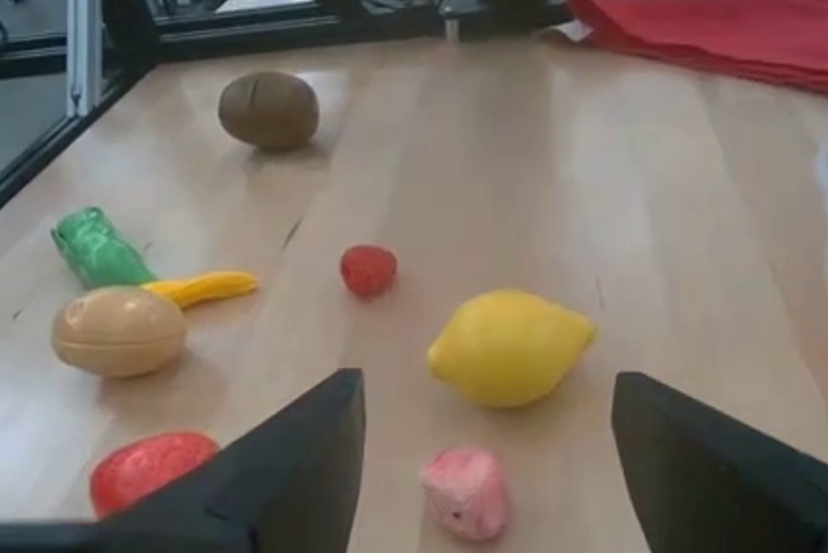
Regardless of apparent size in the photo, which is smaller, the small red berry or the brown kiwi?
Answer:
small red berry
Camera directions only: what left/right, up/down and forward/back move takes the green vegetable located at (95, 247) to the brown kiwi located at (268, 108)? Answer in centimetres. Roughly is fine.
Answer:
right: 7, up: 10 and forward: 8
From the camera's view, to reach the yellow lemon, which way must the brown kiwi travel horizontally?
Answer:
right
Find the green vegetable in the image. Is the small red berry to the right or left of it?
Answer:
right
